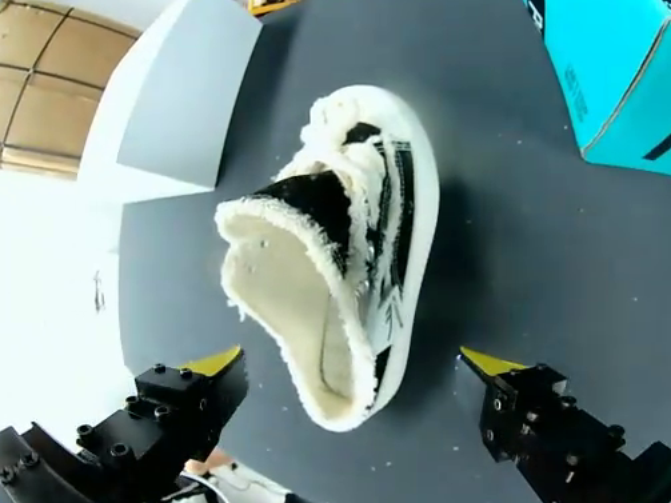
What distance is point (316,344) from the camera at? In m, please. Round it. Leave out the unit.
0.20
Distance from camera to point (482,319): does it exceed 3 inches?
Yes
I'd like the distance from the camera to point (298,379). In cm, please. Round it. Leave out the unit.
19
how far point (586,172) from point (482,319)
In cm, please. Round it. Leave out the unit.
14
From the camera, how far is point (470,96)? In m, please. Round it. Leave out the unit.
0.19
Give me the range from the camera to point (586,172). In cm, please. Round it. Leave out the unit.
14
